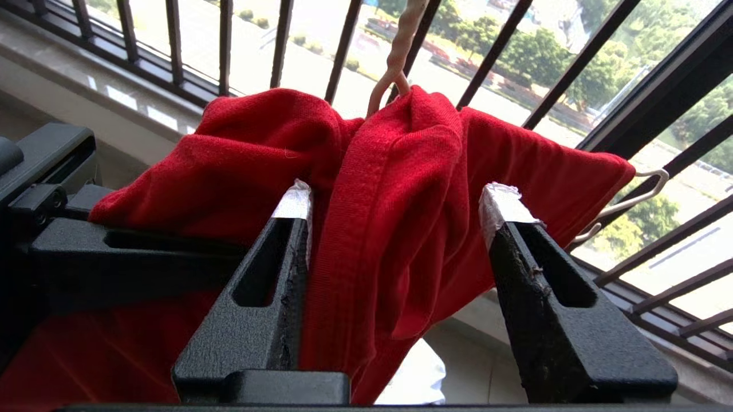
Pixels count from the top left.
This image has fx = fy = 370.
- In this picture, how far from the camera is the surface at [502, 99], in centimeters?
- 71.8 cm or so.
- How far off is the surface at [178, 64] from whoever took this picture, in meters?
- I'd say 0.881 m.
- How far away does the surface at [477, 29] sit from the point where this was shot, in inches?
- Roughly 25.4 in from the viewpoint.
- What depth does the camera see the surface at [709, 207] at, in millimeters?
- That's 716 mm.
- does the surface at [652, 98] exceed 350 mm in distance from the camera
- yep
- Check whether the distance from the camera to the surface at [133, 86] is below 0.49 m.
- nope
